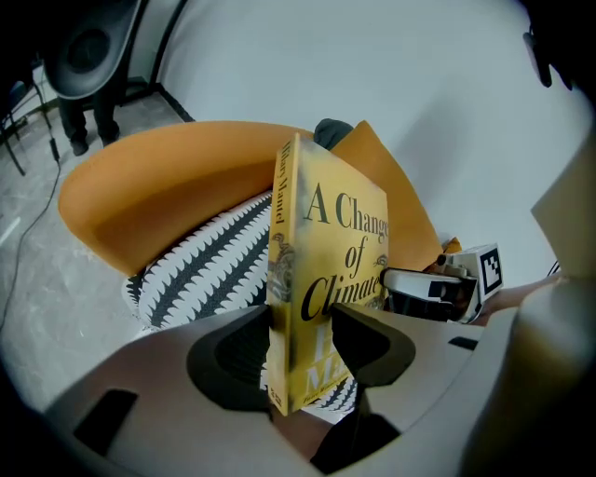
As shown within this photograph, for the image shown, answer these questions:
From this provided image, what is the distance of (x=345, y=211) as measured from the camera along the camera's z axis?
4.16 inches

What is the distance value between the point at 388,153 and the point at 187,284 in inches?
21.76

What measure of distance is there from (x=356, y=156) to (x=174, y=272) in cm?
49.3

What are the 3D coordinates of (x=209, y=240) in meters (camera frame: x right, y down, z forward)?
(-0.188, 0.006, 0.267)

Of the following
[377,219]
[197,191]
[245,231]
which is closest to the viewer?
[377,219]

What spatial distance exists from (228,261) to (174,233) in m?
0.118

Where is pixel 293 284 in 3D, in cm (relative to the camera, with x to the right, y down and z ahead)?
(-0.3, 2.8, 8.2)

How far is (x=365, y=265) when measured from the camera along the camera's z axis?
0.384 feet

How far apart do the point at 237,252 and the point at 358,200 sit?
0.862ft

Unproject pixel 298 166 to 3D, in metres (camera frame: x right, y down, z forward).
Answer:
(-0.001, -0.047, 0.087)

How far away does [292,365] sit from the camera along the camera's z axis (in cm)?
7.8

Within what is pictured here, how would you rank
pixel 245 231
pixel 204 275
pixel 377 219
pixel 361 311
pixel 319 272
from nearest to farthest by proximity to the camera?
1. pixel 361 311
2. pixel 319 272
3. pixel 377 219
4. pixel 204 275
5. pixel 245 231

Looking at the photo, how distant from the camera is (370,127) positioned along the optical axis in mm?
309

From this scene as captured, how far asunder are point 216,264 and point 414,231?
1.633 feet

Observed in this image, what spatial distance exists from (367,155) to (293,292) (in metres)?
0.395

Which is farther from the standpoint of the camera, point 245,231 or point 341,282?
point 245,231

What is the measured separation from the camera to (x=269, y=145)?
0.265 m

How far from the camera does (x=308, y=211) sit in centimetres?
9.1

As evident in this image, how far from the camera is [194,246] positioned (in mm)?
245

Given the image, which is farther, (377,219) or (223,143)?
(223,143)

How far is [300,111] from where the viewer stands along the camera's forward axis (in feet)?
1.427

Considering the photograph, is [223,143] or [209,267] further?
[209,267]

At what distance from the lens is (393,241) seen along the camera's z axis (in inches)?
13.59
